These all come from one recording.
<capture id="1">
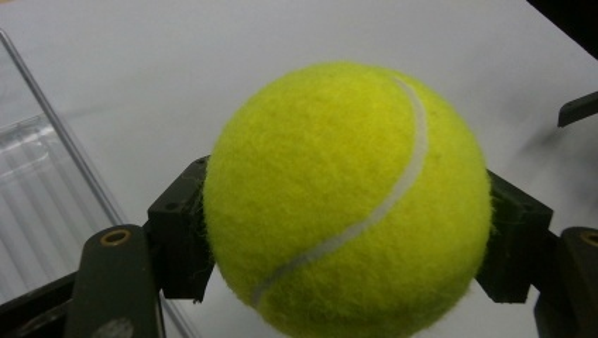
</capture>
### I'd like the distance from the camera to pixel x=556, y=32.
41.9 cm

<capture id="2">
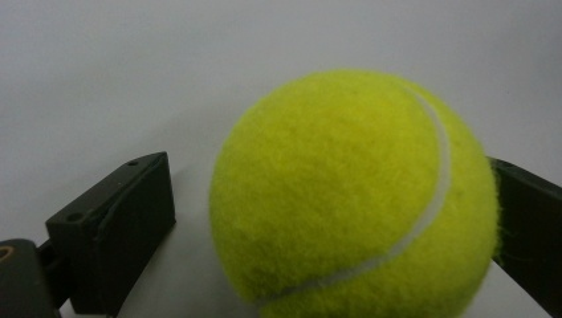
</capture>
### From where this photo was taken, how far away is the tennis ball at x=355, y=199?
4.5 cm

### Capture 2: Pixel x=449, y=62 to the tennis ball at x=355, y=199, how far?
15.2 cm

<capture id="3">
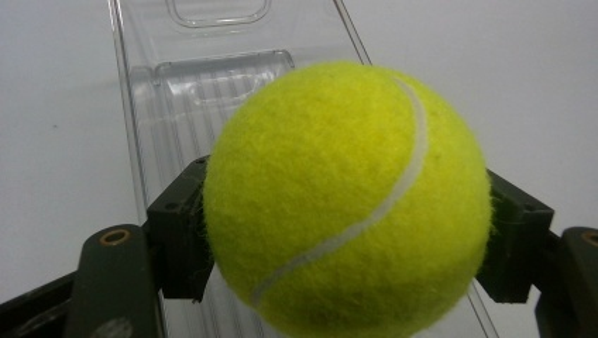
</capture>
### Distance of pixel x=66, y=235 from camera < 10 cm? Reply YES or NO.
NO

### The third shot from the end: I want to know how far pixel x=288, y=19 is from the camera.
30.7 cm

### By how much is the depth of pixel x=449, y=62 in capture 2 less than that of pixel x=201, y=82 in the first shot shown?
9.7 cm

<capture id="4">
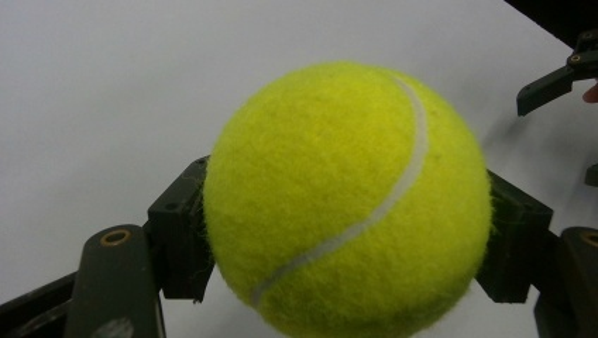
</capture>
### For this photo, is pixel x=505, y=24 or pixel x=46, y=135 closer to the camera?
pixel x=46, y=135

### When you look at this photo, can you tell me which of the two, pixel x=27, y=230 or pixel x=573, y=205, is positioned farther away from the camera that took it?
pixel x=573, y=205

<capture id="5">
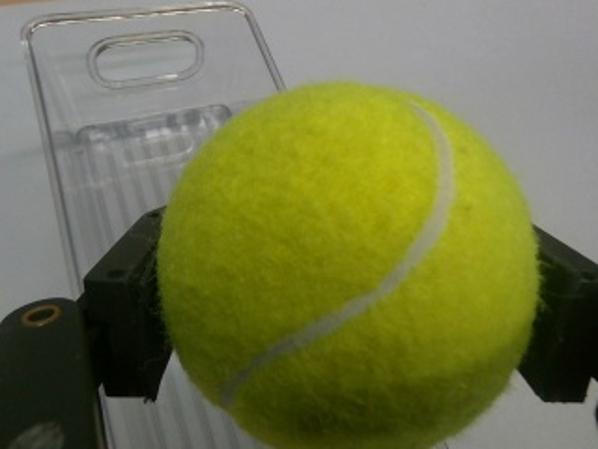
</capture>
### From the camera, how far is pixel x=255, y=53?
22.6 cm

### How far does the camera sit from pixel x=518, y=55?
35.1 cm

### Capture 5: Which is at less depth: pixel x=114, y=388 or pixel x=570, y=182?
pixel x=114, y=388

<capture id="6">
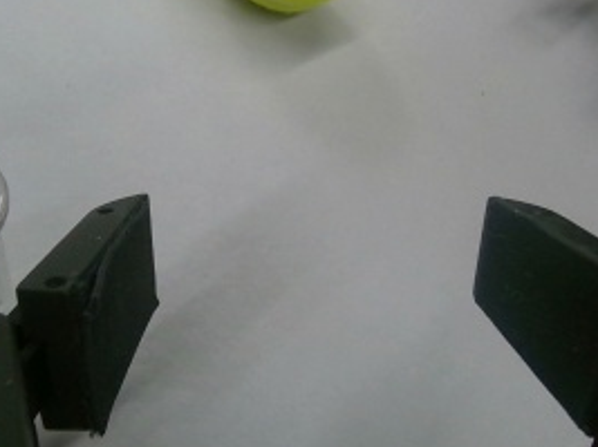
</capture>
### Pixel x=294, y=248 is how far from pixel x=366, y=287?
2.8 cm

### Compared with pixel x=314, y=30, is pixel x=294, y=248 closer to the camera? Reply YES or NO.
YES

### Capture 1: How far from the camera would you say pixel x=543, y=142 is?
33.0 cm

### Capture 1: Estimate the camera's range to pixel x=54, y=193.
19.8 cm

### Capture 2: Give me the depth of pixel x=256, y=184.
5.2 cm

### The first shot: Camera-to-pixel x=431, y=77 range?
32.7 cm

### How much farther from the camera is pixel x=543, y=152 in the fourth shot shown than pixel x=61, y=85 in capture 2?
17.5 cm

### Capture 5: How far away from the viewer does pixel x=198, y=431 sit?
19.1 cm

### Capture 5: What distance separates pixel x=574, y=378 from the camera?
7.6 cm

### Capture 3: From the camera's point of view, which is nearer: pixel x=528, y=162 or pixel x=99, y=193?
pixel x=99, y=193

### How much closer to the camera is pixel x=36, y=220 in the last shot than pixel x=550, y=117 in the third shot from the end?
16.8 cm

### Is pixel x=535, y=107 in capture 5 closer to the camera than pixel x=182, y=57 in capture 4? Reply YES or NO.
NO

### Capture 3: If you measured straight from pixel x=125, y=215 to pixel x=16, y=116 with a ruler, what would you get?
9.3 cm

